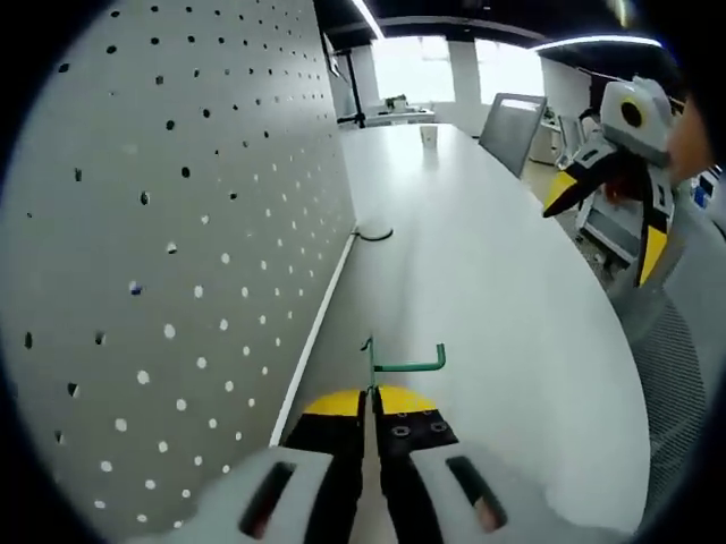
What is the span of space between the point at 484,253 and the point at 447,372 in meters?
0.175

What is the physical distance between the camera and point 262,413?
0.457 feet

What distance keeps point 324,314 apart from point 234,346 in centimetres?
13.1

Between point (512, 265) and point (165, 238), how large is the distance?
0.324 meters

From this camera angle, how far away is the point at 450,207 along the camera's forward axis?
1.263 ft

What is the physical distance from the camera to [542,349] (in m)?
0.170

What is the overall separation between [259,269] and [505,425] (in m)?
0.211

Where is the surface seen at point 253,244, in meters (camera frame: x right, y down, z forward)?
(-0.071, -0.021, 0.140)

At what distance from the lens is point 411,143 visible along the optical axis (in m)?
0.870

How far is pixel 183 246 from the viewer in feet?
0.283

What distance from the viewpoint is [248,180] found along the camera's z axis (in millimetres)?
128

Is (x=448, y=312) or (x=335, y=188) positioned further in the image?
(x=335, y=188)

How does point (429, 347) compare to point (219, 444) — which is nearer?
point (219, 444)

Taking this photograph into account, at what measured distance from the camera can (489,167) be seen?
1.804ft

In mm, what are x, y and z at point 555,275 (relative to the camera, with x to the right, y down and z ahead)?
(236, -1, 231)

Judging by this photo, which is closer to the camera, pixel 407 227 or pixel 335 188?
pixel 335 188

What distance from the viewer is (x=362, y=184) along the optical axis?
20.83 inches
